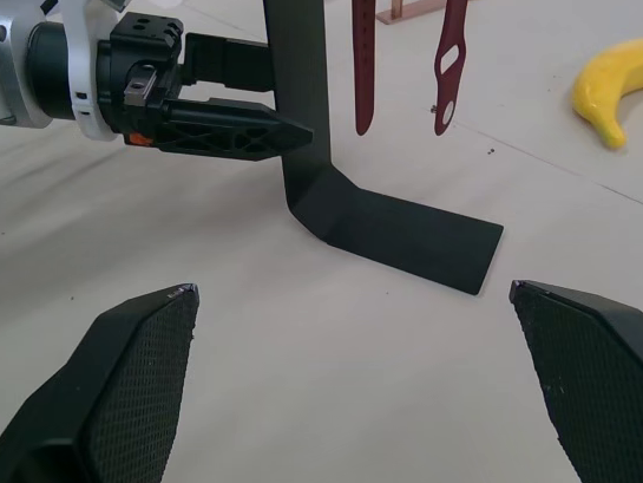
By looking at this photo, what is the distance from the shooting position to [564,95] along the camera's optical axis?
376 mm

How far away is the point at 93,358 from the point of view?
65 mm

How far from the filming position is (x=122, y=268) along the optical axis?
0.909 ft

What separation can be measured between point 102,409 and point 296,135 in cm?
19.3

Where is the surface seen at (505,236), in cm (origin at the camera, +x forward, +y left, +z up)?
(27.7, -10.8, 0.2)

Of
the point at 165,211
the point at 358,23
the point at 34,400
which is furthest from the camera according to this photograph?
the point at 165,211

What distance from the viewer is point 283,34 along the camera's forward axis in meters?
0.218

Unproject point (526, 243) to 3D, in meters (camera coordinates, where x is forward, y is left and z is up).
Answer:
(0.272, -0.119, -0.002)

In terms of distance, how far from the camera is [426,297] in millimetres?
250

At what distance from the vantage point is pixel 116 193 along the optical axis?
1.078 ft

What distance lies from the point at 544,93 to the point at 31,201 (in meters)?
0.401

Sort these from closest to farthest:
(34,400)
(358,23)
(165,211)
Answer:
(34,400), (358,23), (165,211)

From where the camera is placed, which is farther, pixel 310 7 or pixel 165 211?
pixel 165 211

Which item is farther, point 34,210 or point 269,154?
point 34,210

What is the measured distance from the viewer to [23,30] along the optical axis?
21.7 cm

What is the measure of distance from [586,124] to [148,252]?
322mm

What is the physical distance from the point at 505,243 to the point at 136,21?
0.232m

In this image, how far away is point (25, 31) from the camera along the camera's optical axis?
0.716 feet

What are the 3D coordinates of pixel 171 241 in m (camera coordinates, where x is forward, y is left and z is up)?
(0.290, 0.093, 0.000)

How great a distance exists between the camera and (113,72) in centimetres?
22.0

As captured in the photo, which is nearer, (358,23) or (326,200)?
(358,23)

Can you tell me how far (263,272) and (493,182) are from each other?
0.163 metres

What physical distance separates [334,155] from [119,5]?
16.9 cm
